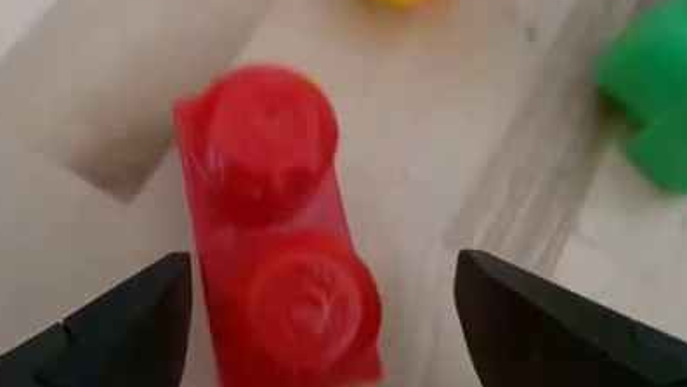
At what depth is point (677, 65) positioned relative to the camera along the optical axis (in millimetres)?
137

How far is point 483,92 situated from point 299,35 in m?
0.050

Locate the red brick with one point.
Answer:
(278, 236)

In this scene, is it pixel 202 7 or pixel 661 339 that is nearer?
pixel 661 339

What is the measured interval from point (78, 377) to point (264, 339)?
0.035 m

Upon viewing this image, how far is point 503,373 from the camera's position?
0.093m

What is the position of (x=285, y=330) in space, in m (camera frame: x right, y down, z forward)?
(-0.010, 0.022, 0.089)

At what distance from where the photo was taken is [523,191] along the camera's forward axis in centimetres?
14.8

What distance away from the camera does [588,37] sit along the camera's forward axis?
16.4cm

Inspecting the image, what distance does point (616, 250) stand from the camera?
0.149 metres

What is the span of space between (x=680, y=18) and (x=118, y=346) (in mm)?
140

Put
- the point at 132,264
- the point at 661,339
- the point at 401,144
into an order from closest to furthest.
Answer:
the point at 661,339 → the point at 132,264 → the point at 401,144

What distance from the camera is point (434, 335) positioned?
0.133 metres

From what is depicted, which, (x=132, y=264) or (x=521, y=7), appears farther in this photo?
(x=521, y=7)

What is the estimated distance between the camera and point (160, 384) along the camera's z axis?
0.273ft

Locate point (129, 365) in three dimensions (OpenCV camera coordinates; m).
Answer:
(-0.028, 0.022, 0.070)

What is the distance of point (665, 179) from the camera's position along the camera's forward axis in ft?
0.498

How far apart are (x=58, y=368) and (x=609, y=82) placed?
0.141 meters
